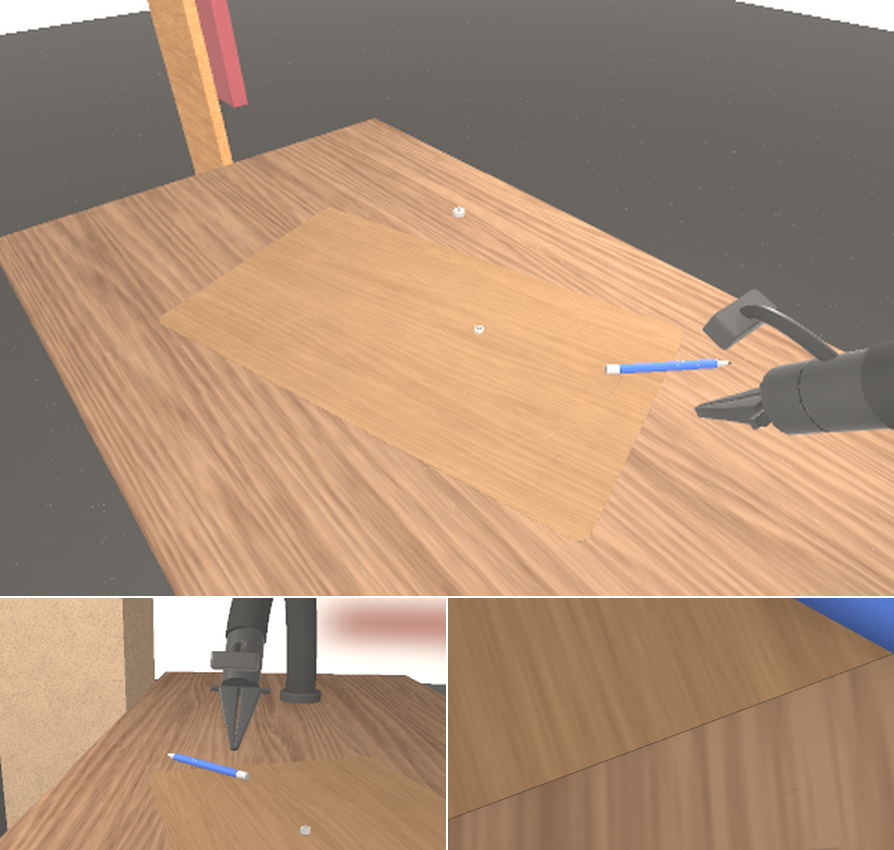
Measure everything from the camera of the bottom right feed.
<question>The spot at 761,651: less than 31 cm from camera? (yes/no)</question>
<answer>Yes.</answer>
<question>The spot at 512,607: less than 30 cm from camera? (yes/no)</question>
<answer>Yes.</answer>
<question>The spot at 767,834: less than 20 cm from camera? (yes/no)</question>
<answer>Yes.</answer>
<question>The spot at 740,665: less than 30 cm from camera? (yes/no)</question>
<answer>Yes.</answer>
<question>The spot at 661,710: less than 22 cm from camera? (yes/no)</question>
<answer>Yes.</answer>
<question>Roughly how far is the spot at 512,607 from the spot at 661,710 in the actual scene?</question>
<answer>Close to 3.9 cm.</answer>
